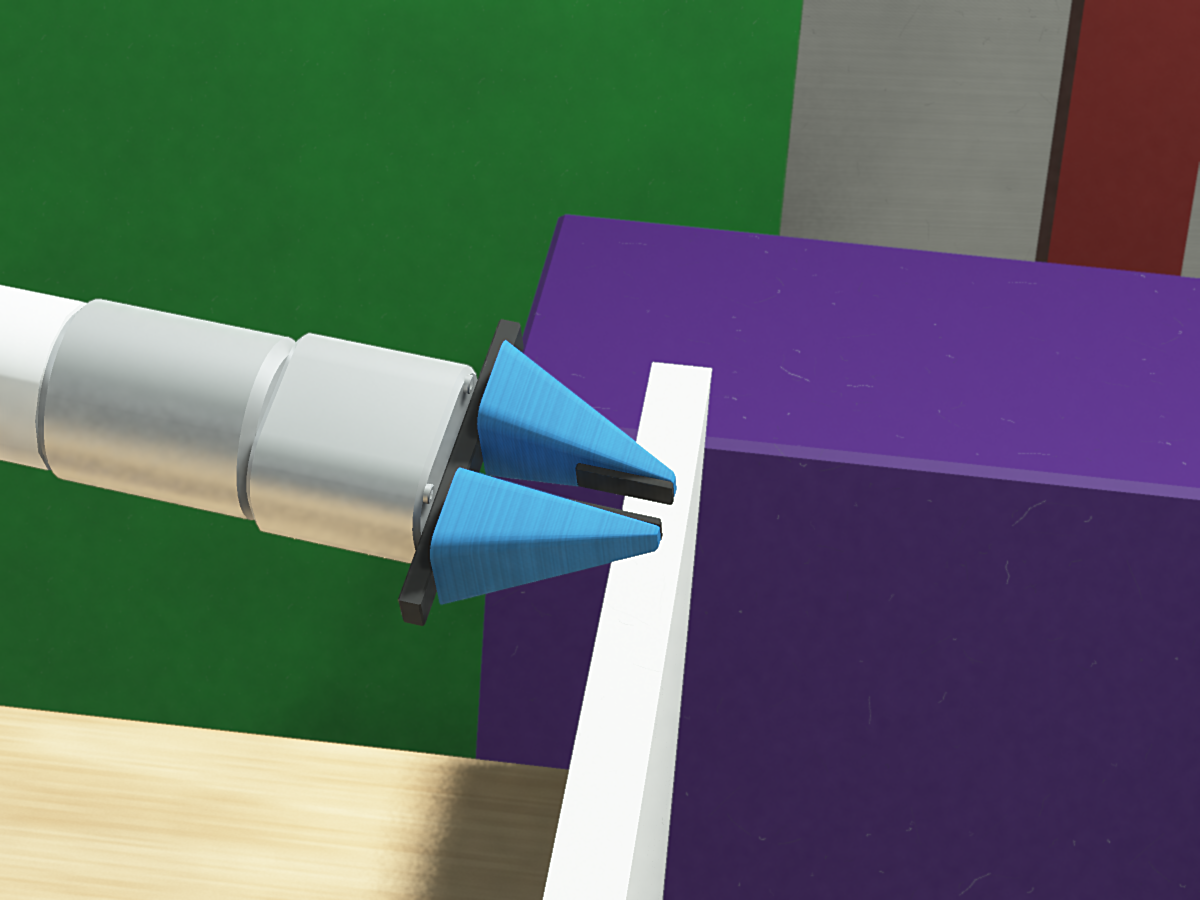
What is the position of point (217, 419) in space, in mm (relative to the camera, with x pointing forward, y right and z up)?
(782, -97, 8)

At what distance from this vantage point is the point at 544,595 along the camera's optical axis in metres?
1.45

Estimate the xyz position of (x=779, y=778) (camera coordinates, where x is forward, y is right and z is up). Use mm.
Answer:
(1481, 86, -158)

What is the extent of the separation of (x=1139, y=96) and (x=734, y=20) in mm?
373

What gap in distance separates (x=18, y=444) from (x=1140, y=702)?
2.518 ft

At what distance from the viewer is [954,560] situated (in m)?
1.42

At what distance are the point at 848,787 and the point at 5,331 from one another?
758mm

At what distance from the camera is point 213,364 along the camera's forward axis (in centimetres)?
78.7

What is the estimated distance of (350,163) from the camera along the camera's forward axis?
1806mm

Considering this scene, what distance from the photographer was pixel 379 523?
776 mm

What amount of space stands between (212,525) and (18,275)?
0.20m

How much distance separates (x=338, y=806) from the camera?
1072 mm

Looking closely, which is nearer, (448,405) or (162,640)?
(448,405)

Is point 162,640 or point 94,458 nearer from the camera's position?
point 94,458

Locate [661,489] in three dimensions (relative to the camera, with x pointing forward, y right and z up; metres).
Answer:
(0.783, 0.016, -0.010)

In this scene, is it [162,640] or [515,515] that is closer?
[515,515]

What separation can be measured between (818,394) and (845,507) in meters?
0.07

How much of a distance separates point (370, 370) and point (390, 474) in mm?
32

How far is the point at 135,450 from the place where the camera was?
0.79m

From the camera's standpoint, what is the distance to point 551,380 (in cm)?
79.2

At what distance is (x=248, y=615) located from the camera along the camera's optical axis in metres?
1.95
